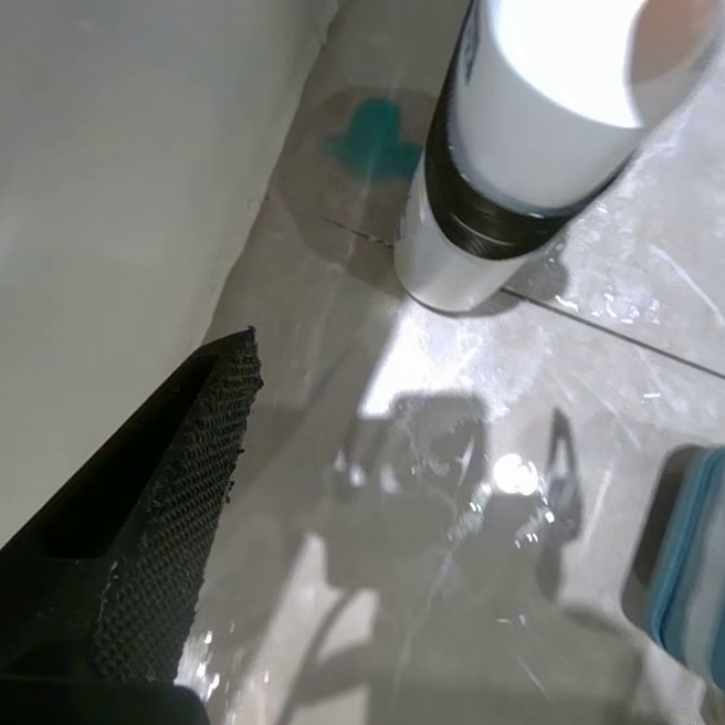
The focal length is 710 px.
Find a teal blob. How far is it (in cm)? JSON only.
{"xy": [379, 158], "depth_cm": 37.9}
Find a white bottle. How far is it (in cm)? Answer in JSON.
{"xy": [575, 70], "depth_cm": 14.5}
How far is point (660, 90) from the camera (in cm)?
15.0
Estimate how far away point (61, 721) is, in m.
0.056
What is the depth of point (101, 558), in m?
0.073
